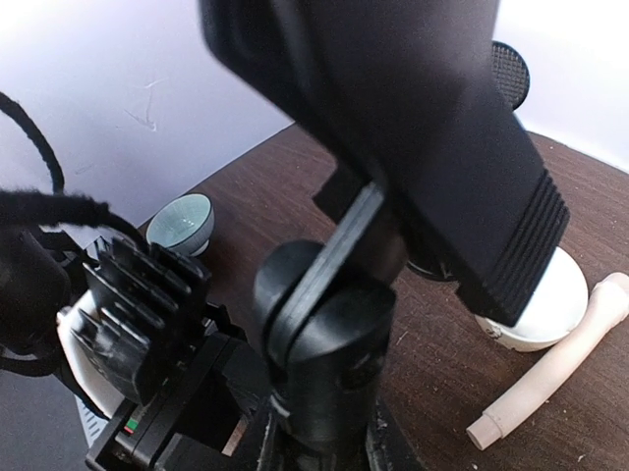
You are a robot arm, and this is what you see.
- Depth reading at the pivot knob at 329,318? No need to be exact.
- Around 5 centimetres.
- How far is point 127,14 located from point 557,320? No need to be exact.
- I'd say 76 centimetres.
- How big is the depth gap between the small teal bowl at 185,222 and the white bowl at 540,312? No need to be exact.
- 21 centimetres.
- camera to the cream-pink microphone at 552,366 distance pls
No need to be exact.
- It's 23 centimetres away.
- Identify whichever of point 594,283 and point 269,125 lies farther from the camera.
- Point 269,125, by depth.
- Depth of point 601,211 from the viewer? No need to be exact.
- About 35 centimetres.
